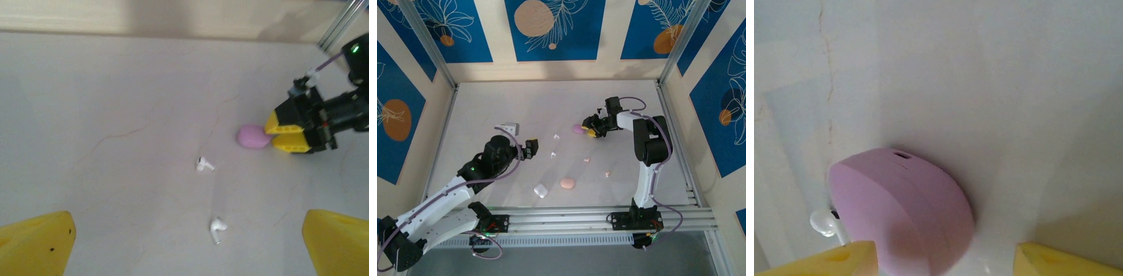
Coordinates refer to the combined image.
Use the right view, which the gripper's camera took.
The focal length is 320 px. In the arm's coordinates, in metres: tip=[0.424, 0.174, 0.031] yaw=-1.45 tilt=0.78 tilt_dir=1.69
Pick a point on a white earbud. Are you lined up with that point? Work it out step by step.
White earbud: pixel (824, 222)
Going straight down, the gripper lands at: (946, 256)
Error right in the picture ~ -0.118 m
Error up in the picture ~ -0.064 m (as if seen from straight overhead; perspective puts the point's pixel above the landing spot)
Picture right, in the arm's axes = (cos(yaw), sin(yaw)) = (cos(-1.45), sin(-1.45)) = (0.121, -0.993)
Picture up, in the arm's axes = (-sin(yaw), cos(yaw)) = (0.993, 0.121)
Move = error right * picture right + error up * picture up = -0.118 * (0.121, -0.993) + (-0.064) * (0.993, 0.121) = (-0.078, 0.109) m
New position = tip + move = (0.424, 0.174) + (-0.078, 0.109) = (0.346, 0.283) m
Distance to move = sqrt((-0.078)**2 + 0.109**2) = 0.134 m
Lined up (within 0.02 m)? 0.134 >= 0.02, so no
